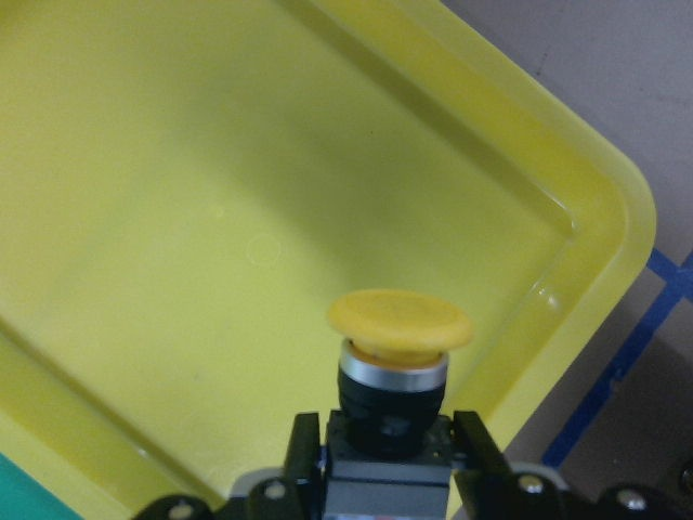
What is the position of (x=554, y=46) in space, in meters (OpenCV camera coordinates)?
(0.102, -0.106, 0.249)

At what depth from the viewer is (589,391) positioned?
0.247 metres

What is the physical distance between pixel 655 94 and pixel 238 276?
8.87 inches

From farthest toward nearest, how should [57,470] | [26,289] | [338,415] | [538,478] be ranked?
[26,289] → [57,470] → [338,415] → [538,478]

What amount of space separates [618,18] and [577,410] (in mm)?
196

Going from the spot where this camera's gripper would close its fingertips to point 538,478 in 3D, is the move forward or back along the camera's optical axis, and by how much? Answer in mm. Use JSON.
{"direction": "back", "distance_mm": 46}

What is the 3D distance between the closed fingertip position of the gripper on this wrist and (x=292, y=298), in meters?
0.096

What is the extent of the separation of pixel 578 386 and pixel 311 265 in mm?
144

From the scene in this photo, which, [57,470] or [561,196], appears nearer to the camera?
[57,470]

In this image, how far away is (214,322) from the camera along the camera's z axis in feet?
0.779

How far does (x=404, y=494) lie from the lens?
12.6 cm

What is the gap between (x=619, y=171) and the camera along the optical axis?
0.219m

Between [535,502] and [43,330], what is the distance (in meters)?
0.223

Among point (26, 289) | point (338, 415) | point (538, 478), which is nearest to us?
point (538, 478)

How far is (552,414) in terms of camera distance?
246 mm

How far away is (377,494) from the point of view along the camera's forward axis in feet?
0.410

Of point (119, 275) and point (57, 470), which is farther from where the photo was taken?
point (119, 275)

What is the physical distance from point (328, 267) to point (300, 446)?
117 millimetres

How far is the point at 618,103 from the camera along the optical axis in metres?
0.250

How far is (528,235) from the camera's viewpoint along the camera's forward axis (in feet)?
0.806

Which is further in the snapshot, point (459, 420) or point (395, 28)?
point (395, 28)

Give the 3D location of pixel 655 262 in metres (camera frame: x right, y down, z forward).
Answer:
(0.153, 0.001, 0.250)

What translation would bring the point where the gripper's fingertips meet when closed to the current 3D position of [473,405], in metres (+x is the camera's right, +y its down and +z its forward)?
(0.045, 0.008, 0.068)

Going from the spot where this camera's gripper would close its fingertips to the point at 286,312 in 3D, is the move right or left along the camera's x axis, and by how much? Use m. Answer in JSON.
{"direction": "left", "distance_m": 0.041}

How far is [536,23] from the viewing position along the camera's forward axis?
9.79 inches

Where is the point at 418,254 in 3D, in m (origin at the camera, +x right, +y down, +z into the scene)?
(0.034, -0.003, 0.243)

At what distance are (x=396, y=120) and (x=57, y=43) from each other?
0.165 m
